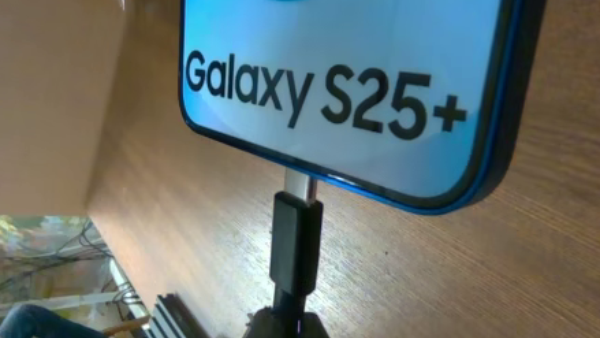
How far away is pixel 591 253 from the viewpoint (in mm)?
252

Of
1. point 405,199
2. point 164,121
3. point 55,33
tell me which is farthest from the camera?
point 55,33

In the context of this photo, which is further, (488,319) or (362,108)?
(488,319)

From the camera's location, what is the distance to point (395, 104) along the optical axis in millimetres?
61

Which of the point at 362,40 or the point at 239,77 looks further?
the point at 239,77

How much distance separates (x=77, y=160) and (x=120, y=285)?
181.7 cm

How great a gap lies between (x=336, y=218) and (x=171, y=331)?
11.04 inches

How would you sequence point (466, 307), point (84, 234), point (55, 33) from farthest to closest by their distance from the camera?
point (84, 234) > point (55, 33) > point (466, 307)

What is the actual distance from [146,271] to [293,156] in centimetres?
60.8

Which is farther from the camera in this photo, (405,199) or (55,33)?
(55,33)

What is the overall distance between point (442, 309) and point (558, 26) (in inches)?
7.86

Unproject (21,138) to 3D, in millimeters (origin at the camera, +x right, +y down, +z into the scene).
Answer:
(-451, -49, 706)

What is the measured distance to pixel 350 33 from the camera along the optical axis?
65 mm

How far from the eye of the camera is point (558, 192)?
26.6 centimetres

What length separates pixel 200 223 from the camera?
1.765 feet

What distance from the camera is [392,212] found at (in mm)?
347

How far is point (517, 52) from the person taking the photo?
0.051 metres

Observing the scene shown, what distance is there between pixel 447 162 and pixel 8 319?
1.824 m

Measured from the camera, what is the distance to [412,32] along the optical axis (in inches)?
2.29

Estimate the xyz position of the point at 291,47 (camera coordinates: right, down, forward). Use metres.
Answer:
(-0.001, -0.020, 0.074)

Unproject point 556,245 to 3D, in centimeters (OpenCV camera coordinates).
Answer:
(15.3, 4.6, 26.5)

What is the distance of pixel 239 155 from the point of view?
492 millimetres

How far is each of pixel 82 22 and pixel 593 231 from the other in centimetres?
71.3
